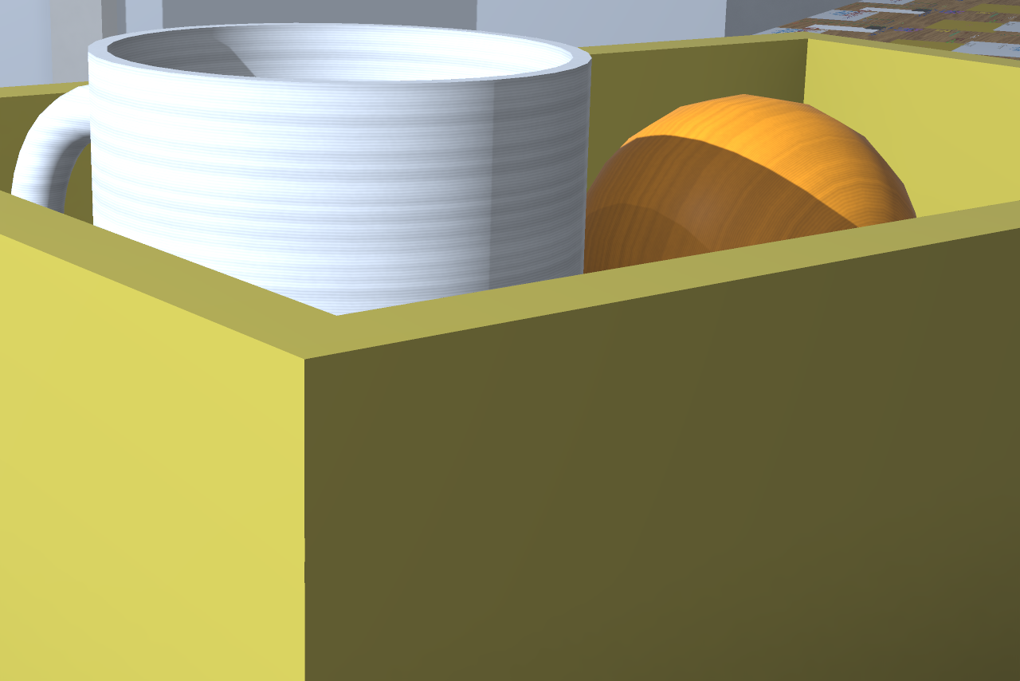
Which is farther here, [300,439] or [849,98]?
[849,98]

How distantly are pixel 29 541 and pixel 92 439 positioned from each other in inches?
1.11

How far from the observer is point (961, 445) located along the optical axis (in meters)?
0.277

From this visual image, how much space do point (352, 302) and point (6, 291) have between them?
51 millimetres

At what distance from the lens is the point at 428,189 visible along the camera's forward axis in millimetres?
278

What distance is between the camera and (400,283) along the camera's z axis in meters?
0.280

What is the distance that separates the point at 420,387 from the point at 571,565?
0.036 m

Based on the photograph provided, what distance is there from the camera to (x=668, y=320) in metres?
0.232

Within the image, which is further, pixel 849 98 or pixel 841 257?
pixel 849 98

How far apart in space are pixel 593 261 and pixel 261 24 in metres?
0.080

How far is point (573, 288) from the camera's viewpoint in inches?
9.11

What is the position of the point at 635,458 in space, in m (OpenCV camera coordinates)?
(0.015, 0.015, 0.234)

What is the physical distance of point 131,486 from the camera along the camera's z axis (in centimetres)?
23.3

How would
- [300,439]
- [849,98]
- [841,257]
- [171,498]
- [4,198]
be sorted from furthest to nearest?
[849,98]
[4,198]
[841,257]
[171,498]
[300,439]

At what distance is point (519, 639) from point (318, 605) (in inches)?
1.23

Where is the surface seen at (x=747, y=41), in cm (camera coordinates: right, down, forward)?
(6.3, -8.0, 50.4)

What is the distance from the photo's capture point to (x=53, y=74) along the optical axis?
3632mm

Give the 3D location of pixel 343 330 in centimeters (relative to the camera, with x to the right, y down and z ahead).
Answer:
(-1.8, -0.1, 20.9)

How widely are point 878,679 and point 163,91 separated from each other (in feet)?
0.444

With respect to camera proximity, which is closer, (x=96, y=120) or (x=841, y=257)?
(x=841, y=257)

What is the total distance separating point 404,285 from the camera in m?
0.280

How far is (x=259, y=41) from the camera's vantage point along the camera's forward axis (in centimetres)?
34.2

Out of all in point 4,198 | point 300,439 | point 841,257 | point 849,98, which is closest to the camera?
point 300,439
